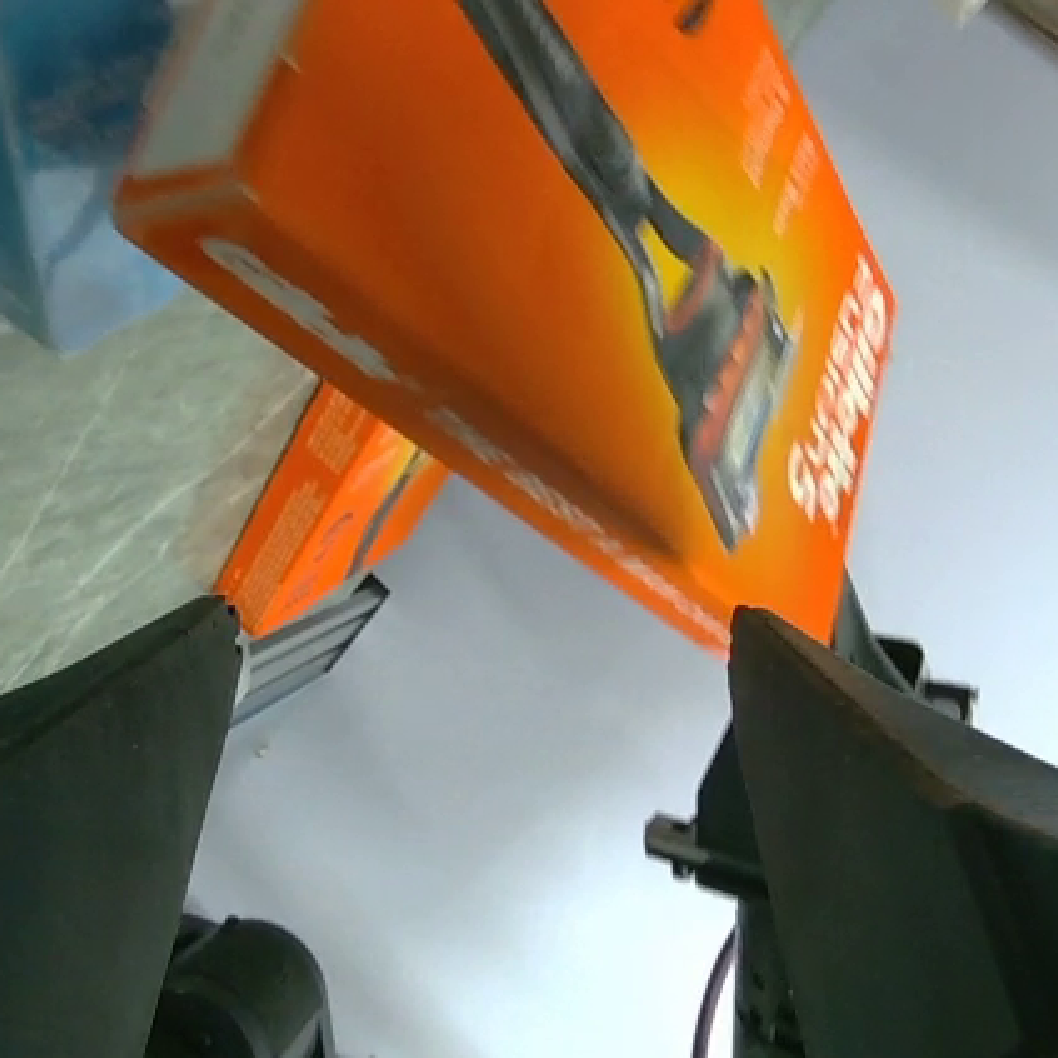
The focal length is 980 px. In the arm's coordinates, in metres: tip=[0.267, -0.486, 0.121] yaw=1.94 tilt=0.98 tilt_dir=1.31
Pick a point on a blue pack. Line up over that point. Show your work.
Blue pack: at (26, 68)
Going straight down, the gripper lands at: (109, 299)
Error right in the picture ≈ 0.013 m, after correcting for the viewing angle (in raw pixels, the point is left of the landing spot)
Error up in the picture ≈ 0.045 m
Picture right, in the arm's axes = (cos(yaw), sin(yaw)) = (cos(1.94), sin(1.94)) = (-0.361, 0.933)
Picture up, in the arm's axes = (-sin(yaw), cos(yaw)) = (-0.933, -0.361)
Move = error right · picture right + error up · picture up = 0.013 · (-0.361, 0.933) + 0.045 · (-0.933, -0.361) = (-0.047, -0.004) m
Target = tip + move = (0.267, -0.486) + (-0.047, -0.004) = (0.220, -0.490) m
Length of the move = √((-0.047)² + (-0.004)²) = 0.047 m
Lined up already (within 0.02 m)? 0.047 ≥ 0.02, so no
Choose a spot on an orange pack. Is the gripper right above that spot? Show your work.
Orange pack: at (486, 151)
Going straight down, the gripper lands at: (109, 299)
Error right in the picture ≈ 0.042 m
Error up in the picture ≈ 0.040 m
Picture right, in the arm's axes = (cos(yaw), sin(yaw)) = (cos(1.94), sin(1.94)) = (-0.361, 0.933)
Picture up, in the arm's axes = (-sin(yaw), cos(yaw)) = (-0.933, -0.361)
Move = error right · picture right + error up · picture up = 0.042 · (-0.361, 0.933) + 0.040 · (-0.933, -0.361) = (-0.052, 0.025) m
Target = tip + move = (0.267, -0.486) + (-0.052, 0.025) = (0.215, -0.461) m
Length of the move = √((-0.052)² + 0.025²) = 0.058 m
Lined up (within 0.02 m)? 0.058 ≥ 0.02, so no
